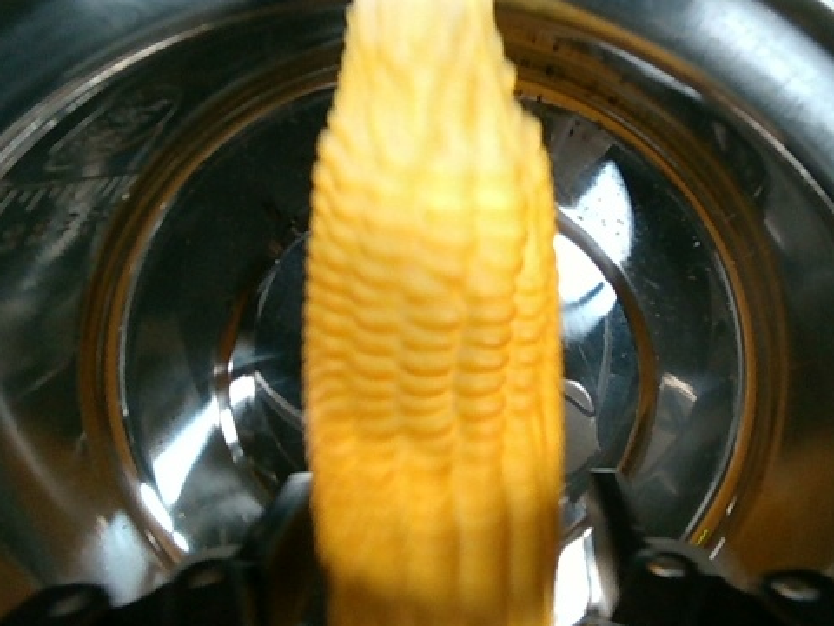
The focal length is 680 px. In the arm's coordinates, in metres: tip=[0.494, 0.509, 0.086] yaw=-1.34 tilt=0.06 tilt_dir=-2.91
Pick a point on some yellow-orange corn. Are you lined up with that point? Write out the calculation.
Yellow-orange corn: pixel (435, 355)
Where the gripper would land: (456, 496)
Error right in the picture ≈ -0.001 m
Error up in the picture ≈ 0.049 m
Picture right, in the arm's axes = (cos(yaw), sin(yaw)) = (cos(-1.34), sin(-1.34)) = (0.229, -0.973)
Picture up, in the arm's axes = (-sin(yaw), cos(yaw)) = (0.973, 0.229)
Move = error right * picture right + error up * picture up = -0.001 * (0.229, -0.973) + 0.049 * (0.973, 0.229) = (0.047, 0.012) m
New position = tip + move = (0.494, 0.509) + (0.047, 0.012) = (0.541, 0.521) m
Length of the move = sqrt(0.047^2 + 0.012^2) = 0.049 m
Lined up (within 0.02 m)? 0.049 >= 0.02, so no
